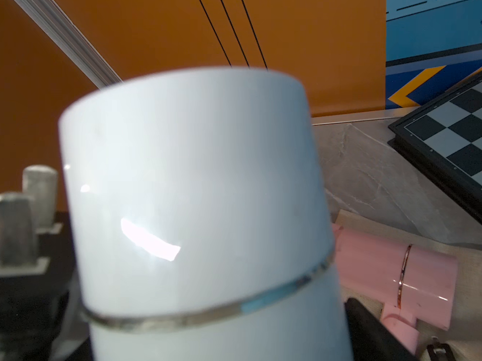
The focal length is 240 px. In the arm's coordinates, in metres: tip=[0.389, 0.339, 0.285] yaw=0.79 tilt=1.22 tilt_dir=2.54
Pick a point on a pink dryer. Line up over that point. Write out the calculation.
Pink dryer: at (389, 272)
Spot straight below the gripper: (241, 312)
Offset right in the image ≈ 0.074 m
Offset up in the image ≈ 0.069 m
Image right, in the arm's axes = (cos(yaw), sin(yaw)) = (cos(0.79), sin(0.79)) = (0.704, 0.710)
Image up, in the arm's axes = (-sin(yaw), cos(yaw)) = (-0.710, 0.704)
Move = offset right · image right + offset up · image up = 0.074 · (0.704, 0.710) + 0.069 · (-0.710, 0.704) = (0.003, 0.101) m
Goal = tip + move = (0.389, 0.339) + (0.003, 0.101) = (0.392, 0.440) m
Length of the move = √(0.003² + 0.101²) = 0.101 m
Lined up to begin with (within 0.02 m)? 0.101 ≥ 0.02, so no
